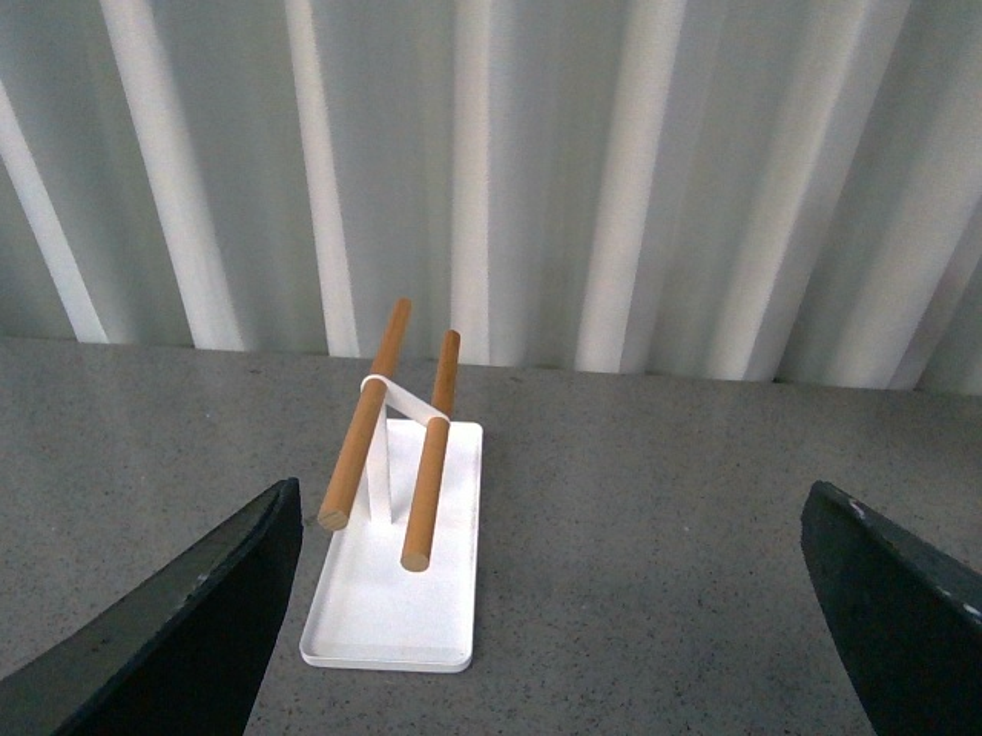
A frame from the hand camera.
What advance is still needed to bring the fingertips level with the white rack at <392, 614>?
a. 19.9 cm
b. 12.9 cm
a
need to line the fingers up with the white rack at <392, 614>, which way, left or right?
a. right
b. left
b
What up/down adjustment of the end effector, in its own frame, centers it on the white rack at <392, 614>?
a. 27.5 cm down
b. 27.5 cm up
a
